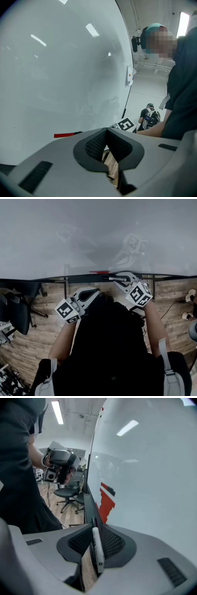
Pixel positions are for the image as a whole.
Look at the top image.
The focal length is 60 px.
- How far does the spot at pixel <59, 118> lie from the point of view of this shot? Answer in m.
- 0.113 m
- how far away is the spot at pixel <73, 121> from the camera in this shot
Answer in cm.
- 14.3 cm
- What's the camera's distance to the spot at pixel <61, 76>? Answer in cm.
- 10.1 cm
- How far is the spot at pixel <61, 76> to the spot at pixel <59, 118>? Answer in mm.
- 87 mm
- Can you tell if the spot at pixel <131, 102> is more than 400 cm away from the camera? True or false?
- false
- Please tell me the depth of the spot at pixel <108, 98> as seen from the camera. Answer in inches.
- 10.6 in
